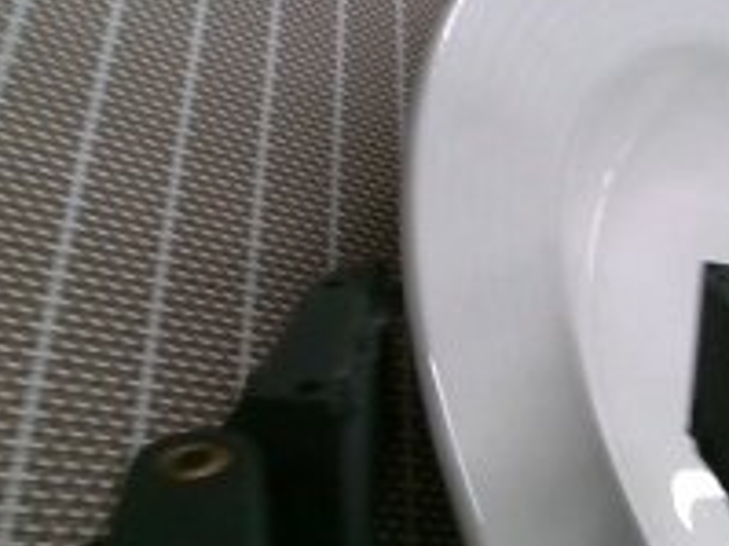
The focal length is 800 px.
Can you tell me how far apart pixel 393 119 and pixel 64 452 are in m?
0.081

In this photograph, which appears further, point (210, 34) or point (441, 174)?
point (210, 34)

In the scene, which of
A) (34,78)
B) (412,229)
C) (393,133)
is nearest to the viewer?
(412,229)

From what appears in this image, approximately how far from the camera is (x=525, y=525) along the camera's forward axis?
71 mm

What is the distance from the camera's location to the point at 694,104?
0.156 metres

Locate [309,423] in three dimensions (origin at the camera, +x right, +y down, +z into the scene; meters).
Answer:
(-0.005, 0.013, 0.071)

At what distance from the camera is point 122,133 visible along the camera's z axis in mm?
126

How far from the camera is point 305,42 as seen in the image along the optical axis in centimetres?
15.0

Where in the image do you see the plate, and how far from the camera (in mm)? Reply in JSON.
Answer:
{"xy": [562, 192], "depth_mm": 100}

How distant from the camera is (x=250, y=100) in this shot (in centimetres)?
13.8

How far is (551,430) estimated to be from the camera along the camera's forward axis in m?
0.080

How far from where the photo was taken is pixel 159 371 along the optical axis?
0.112 metres

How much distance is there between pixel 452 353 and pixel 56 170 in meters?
0.070

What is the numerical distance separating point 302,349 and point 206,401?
0.038 meters

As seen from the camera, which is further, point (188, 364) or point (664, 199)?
point (664, 199)

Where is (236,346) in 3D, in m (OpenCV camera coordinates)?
(-0.018, 0.011, 0.118)

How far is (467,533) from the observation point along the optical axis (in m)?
0.069

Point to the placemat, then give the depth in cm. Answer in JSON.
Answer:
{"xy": [104, 119], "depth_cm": 12.6}

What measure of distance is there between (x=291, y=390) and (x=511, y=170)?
0.039 m
